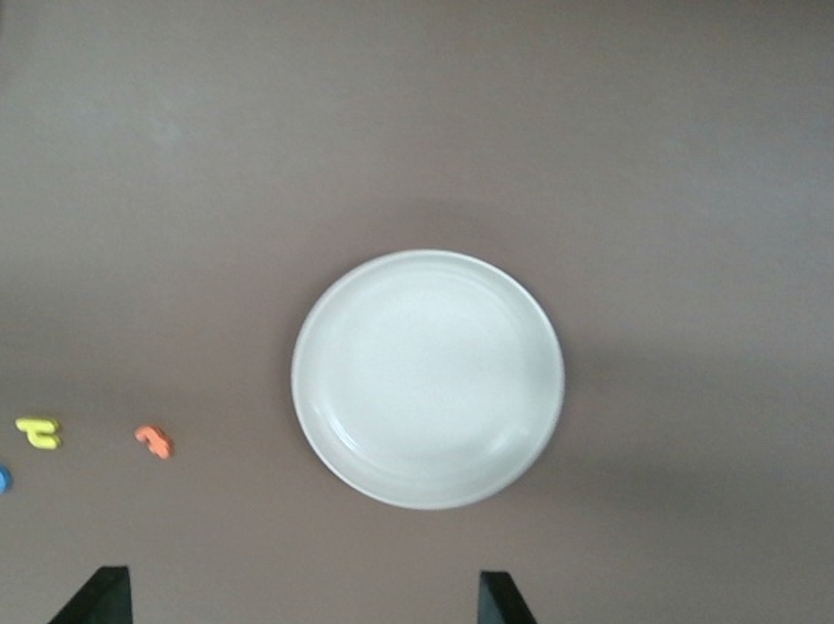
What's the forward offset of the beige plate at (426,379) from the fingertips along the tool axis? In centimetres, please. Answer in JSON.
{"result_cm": 29.9}
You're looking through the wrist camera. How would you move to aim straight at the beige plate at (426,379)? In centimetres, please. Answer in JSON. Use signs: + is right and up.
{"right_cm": 7.4, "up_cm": 1.7}
